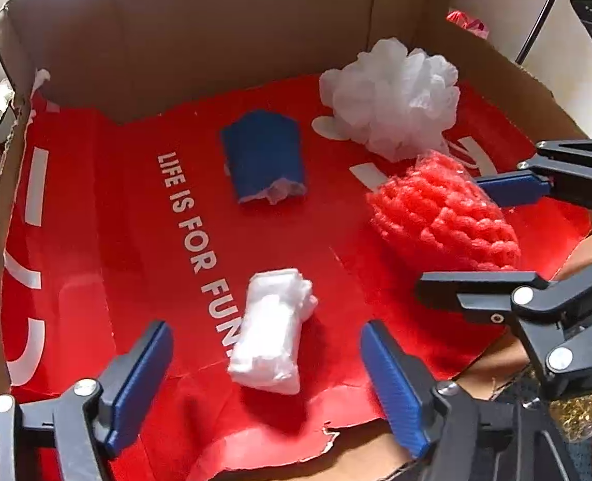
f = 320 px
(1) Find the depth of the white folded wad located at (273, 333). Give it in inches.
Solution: 4.6 in.
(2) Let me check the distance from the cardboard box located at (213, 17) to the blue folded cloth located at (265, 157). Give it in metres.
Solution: 0.117 m.
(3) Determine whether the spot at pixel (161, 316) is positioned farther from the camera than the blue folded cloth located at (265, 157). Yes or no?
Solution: No.
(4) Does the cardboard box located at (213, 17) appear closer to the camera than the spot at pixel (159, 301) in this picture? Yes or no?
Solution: No.
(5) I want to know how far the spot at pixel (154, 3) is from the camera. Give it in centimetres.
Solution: 15.0 cm.
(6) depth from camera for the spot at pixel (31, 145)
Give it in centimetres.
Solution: 13.0 cm.
